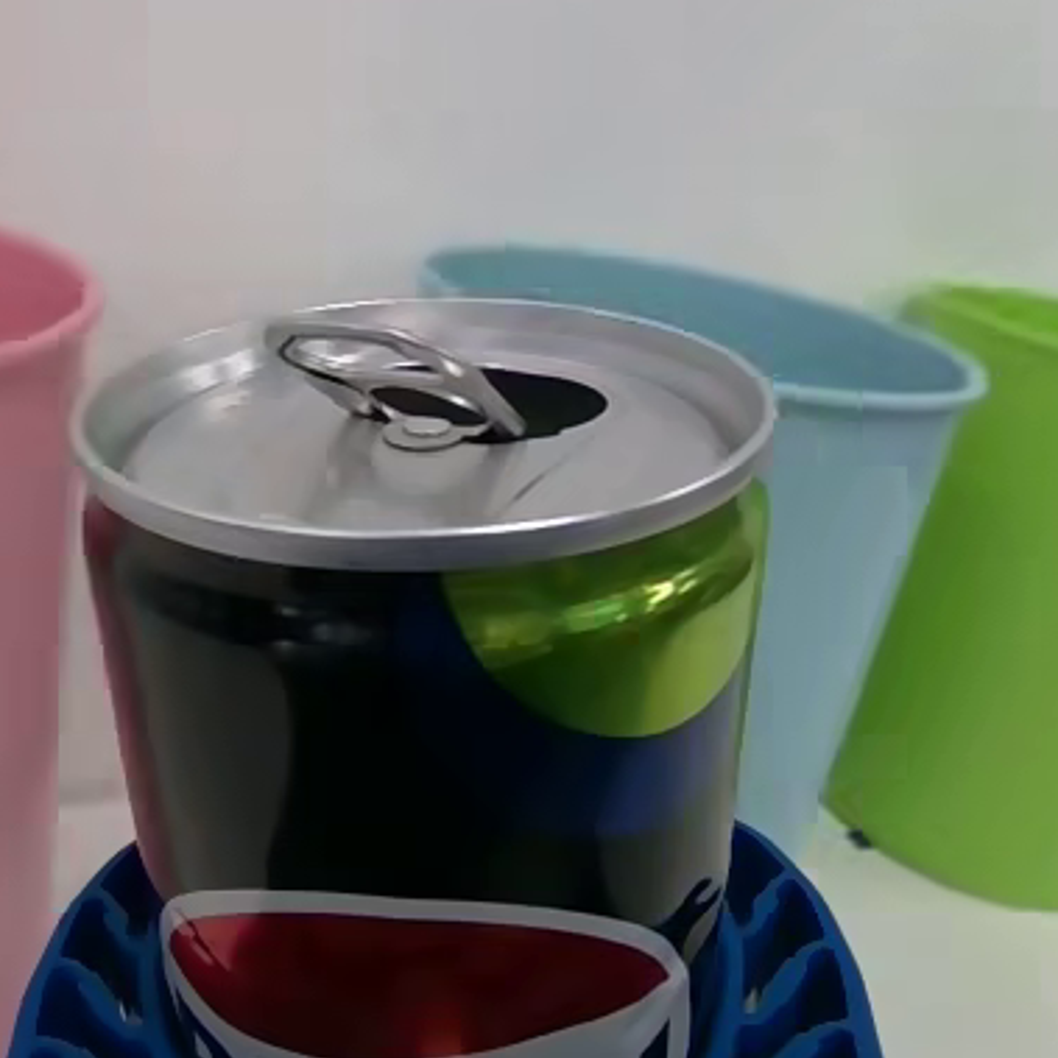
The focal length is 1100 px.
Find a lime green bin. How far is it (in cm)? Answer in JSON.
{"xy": [997, 710], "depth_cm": 41.7}
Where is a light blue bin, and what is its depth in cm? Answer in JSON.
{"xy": [863, 431], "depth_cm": 25.2}
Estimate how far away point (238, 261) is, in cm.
36.0
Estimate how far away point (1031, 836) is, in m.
0.426
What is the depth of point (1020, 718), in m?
0.414
